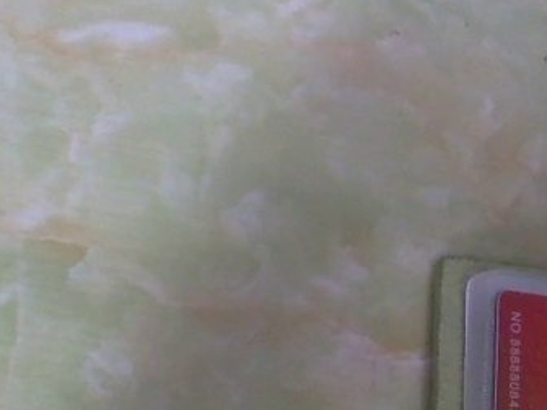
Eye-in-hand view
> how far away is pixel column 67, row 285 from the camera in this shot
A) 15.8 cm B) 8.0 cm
A)
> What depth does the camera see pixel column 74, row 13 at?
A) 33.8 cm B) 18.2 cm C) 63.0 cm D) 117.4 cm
B)
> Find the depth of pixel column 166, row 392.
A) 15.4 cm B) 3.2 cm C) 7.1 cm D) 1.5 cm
A)
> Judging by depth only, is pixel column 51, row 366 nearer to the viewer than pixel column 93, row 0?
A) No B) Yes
B)
